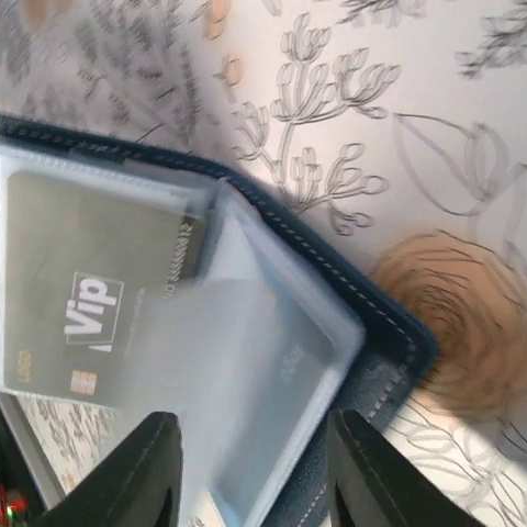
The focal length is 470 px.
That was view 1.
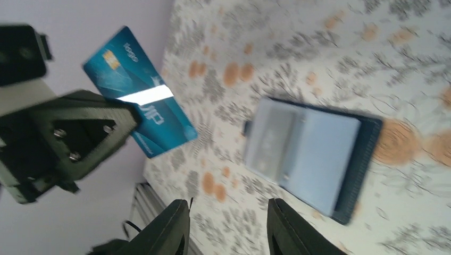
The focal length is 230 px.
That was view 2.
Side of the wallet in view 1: right.
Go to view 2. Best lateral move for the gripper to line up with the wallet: right.
